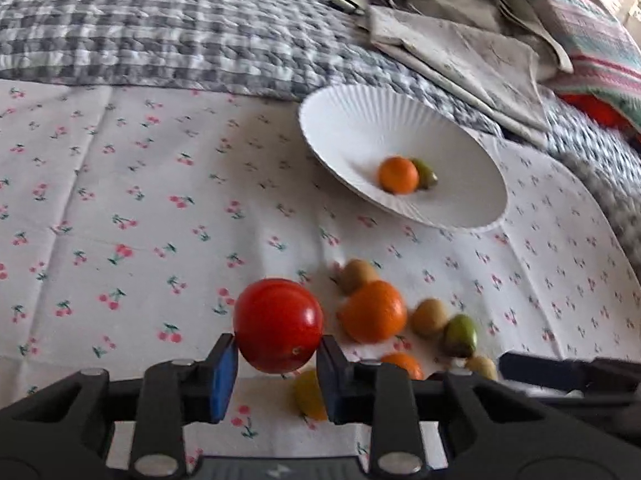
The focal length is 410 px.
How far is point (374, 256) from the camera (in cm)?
31.7
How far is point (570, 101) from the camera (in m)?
0.657
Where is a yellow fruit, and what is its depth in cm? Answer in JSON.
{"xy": [429, 318], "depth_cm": 26.8}
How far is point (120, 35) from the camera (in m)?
0.377
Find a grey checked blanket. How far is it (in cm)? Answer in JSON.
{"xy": [158, 18], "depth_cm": 39.4}
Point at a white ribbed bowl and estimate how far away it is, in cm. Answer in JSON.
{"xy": [352, 125], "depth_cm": 40.5}
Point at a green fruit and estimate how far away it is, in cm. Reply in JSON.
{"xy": [460, 335], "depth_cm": 26.0}
